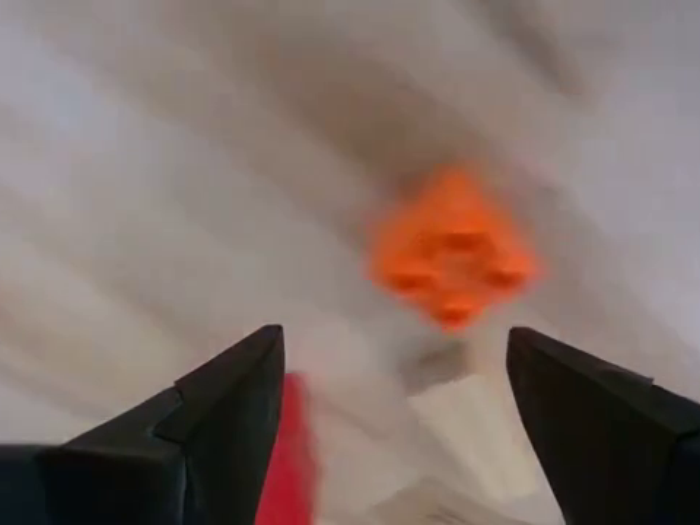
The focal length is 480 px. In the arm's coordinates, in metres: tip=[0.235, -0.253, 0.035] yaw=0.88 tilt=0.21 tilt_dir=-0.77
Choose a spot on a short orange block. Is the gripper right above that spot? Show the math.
Short orange block: pixel (454, 261)
Going straight down, the gripper lands at: (399, 289)
Gap right in the picture ≈ 0.014 m
Gap up in the picture ≈ 0.009 m
Picture right, in the arm's axes = (cos(yaw), sin(yaw)) = (cos(0.88), sin(0.88)) = (0.637, 0.771)
Picture up, in the arm's axes = (-sin(yaw), cos(yaw)) = (-0.771, 0.637)
Move = gap right × picture right + gap up × picture up = 0.014 × (0.637, 0.771) + 0.009 × (-0.771, 0.637) = (0.002, 0.017) m
Target = tip + move = (0.235, -0.253) + (0.002, 0.017) = (0.237, -0.236) m
Length of the move = √(0.002² + 0.017²) = 0.017 m
Lined up (within 0.02 m)? 0.017 < 0.02, so yes
